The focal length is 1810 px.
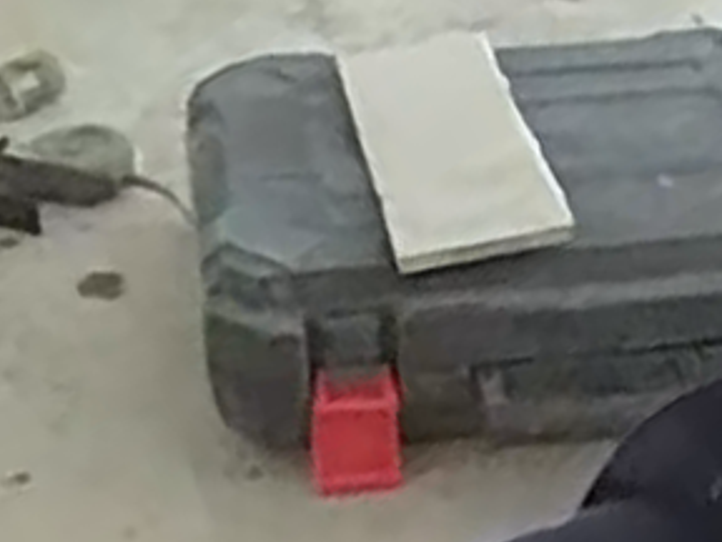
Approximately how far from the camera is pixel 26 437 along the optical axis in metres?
1.077

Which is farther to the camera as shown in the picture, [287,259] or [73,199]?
[73,199]

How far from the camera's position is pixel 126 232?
1.253 meters

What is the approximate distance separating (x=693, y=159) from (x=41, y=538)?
43.5cm

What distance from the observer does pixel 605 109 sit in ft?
3.713

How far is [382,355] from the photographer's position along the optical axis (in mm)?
995

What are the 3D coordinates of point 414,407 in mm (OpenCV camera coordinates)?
(30, 76, 1014)

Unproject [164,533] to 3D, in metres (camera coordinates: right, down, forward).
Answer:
(-0.106, 0.143, 1.004)

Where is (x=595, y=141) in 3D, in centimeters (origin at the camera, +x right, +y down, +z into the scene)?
(14.3, -7.9, 109.9)

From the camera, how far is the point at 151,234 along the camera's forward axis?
1256 millimetres

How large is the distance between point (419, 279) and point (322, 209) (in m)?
0.088

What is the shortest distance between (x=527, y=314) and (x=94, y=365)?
29.8cm

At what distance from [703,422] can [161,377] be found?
0.680m

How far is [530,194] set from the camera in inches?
39.15

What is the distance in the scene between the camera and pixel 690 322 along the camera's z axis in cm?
98.8

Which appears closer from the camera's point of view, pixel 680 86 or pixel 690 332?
pixel 690 332

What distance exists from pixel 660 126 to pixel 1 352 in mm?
430

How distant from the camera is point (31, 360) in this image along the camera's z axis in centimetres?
113.8

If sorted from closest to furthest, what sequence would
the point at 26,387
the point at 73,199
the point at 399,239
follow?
the point at 399,239 → the point at 26,387 → the point at 73,199

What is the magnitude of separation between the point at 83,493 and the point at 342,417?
15.5 centimetres

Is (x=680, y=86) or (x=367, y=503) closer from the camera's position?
(x=367, y=503)

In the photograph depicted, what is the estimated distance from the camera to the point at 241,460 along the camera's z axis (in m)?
1.045

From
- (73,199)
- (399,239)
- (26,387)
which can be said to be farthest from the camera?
(73,199)
